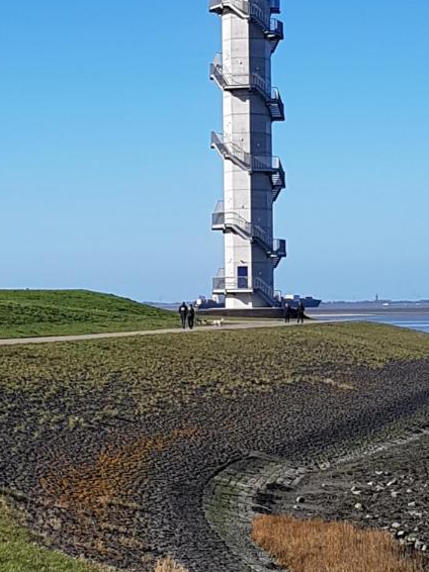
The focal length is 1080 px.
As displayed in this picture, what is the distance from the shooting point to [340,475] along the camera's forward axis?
2674 centimetres

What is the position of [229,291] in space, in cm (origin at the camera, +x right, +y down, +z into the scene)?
(99, 37, 7256)

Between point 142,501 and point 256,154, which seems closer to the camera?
point 142,501

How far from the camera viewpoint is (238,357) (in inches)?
1717

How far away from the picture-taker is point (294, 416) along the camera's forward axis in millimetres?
34318

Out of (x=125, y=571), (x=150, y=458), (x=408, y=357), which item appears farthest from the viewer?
(x=408, y=357)

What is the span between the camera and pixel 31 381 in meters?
31.2

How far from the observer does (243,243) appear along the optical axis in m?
71.2

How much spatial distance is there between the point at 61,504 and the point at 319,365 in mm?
27883

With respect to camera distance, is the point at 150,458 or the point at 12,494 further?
the point at 150,458

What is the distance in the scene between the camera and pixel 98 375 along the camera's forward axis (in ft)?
112

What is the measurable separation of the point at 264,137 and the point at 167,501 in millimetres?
52284

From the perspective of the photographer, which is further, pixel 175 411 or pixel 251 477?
pixel 175 411

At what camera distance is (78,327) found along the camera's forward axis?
52089 millimetres

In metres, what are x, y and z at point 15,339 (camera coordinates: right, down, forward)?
(-7.86, 2.10, 43.01)

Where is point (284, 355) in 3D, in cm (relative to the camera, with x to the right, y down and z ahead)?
(304, 299, 4653)

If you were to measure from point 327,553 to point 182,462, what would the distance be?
868 cm

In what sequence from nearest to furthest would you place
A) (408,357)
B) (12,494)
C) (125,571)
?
(125,571) → (12,494) → (408,357)

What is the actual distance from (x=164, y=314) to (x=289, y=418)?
39.0m

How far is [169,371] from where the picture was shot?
123ft

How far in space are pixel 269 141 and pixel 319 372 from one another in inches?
1195

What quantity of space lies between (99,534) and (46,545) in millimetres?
2092

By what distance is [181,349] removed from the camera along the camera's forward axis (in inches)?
1695
